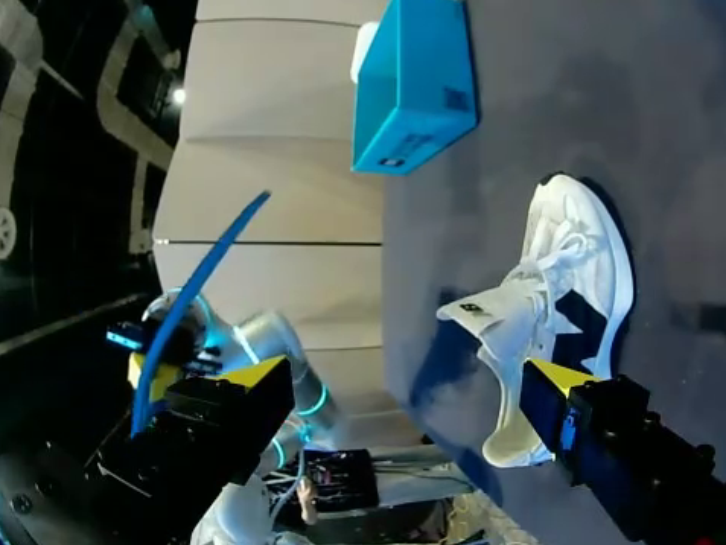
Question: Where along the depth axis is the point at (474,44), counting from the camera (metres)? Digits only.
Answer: 0.440

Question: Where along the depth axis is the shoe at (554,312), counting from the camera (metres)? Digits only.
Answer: 0.227

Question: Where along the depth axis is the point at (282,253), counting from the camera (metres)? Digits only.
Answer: 1.699

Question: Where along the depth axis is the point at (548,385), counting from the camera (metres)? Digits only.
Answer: 0.081

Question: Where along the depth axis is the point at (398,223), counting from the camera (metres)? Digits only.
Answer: 0.882

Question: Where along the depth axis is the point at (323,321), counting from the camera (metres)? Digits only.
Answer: 1.969

